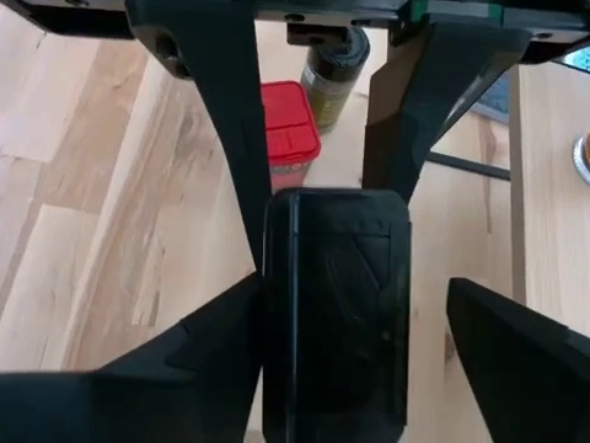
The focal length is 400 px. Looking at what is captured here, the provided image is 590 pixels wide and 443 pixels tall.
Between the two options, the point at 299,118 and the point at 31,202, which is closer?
the point at 299,118

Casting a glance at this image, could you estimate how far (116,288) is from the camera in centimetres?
32.1

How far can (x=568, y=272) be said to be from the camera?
223 mm

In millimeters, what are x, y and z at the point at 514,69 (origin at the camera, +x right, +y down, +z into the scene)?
(154, -106, 267)

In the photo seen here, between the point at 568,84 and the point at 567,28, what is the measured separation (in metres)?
0.200

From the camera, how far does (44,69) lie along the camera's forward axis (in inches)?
14.33

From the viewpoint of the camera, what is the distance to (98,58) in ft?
1.230

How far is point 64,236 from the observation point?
326 mm

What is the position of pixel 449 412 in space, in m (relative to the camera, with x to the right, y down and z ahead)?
(0.134, 0.165, 0.332)

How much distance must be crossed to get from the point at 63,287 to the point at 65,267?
0.60 inches

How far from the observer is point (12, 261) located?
0.316m

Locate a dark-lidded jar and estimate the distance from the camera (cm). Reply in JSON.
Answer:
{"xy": [334, 55], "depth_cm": 29.1}

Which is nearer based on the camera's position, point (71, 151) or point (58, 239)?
point (58, 239)

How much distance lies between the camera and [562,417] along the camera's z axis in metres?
0.060

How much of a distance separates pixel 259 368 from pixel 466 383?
315 millimetres

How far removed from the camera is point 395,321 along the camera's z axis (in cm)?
8.3

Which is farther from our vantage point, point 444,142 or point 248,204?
point 444,142

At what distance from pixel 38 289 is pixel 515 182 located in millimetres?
348
